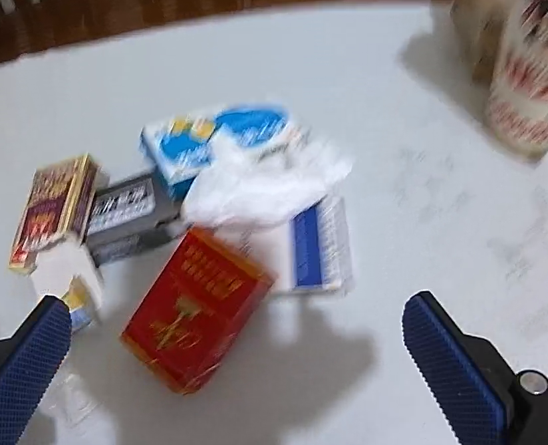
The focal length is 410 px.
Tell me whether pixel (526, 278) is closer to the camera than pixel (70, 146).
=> yes
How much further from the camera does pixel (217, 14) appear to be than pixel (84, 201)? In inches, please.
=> 23.2 inches
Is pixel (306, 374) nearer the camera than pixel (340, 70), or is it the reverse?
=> pixel (306, 374)
